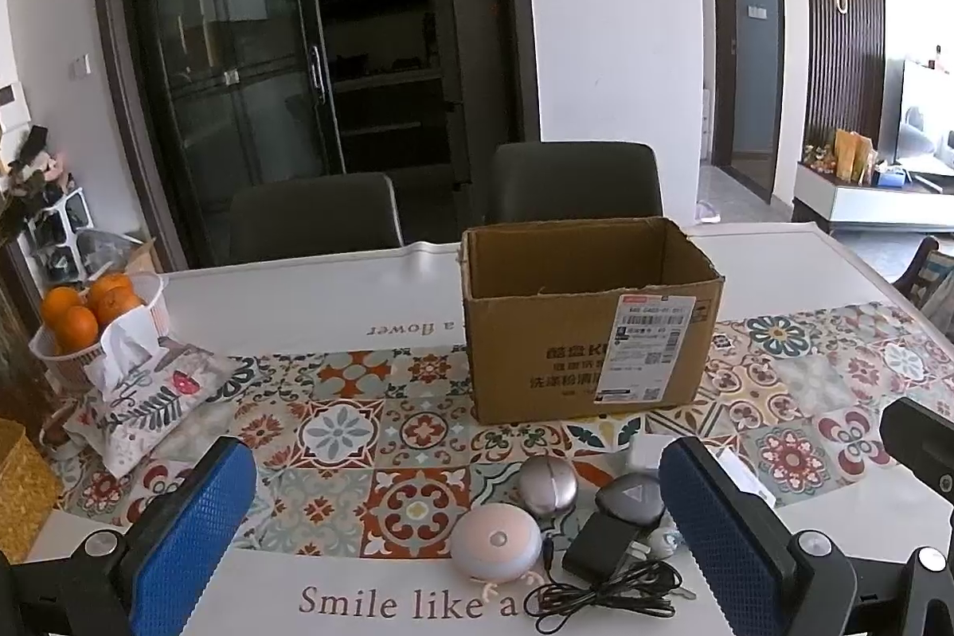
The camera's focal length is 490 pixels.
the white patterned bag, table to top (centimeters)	6.9
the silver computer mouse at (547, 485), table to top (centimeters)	3.1
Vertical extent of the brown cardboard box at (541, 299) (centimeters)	15.5
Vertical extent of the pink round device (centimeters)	3.5
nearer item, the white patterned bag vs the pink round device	pink round device
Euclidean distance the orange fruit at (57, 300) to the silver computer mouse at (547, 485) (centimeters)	77.5
